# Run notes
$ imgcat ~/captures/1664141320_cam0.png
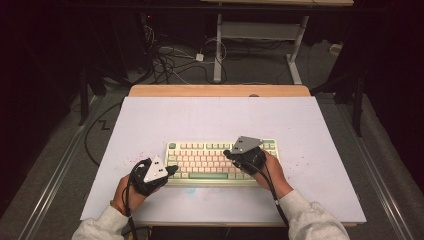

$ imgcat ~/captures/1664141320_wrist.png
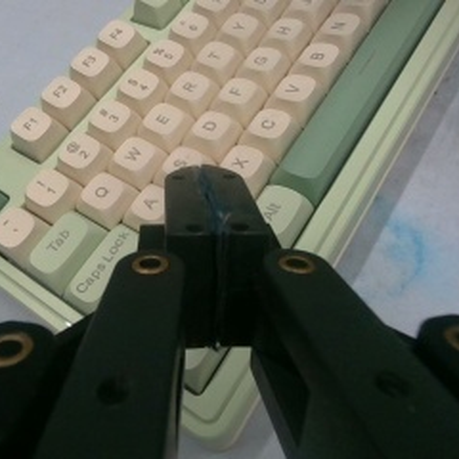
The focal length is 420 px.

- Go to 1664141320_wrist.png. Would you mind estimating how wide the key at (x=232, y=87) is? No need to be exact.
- 15 mm.
